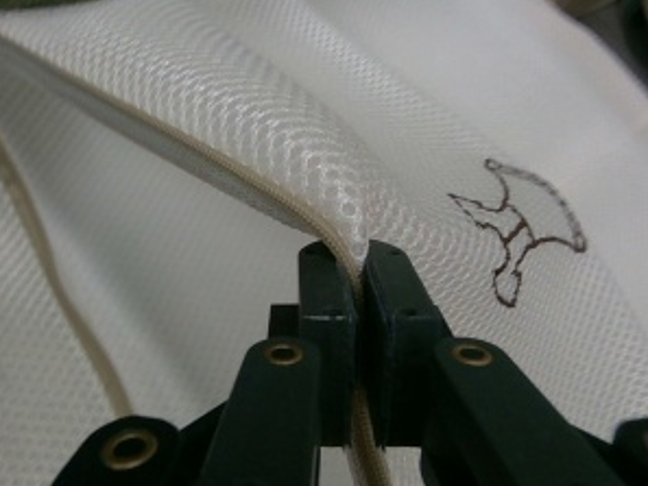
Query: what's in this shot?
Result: A dark two-finger gripper is pinching the tan-trimmed edge of a white mesh fabric item with a brown stitched outline on it.
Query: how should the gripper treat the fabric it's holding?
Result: gently, without snagging the mesh
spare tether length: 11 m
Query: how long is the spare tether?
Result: The spare tether is 11 m long.
Query: Guess how far point (14,203) is from the lens.
Result: ~175 millimetres
Query: What's the depth to the small brown outline emblem near (516,234)?
Result: ~247 millimetres
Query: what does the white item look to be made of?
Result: woven mesh fabric
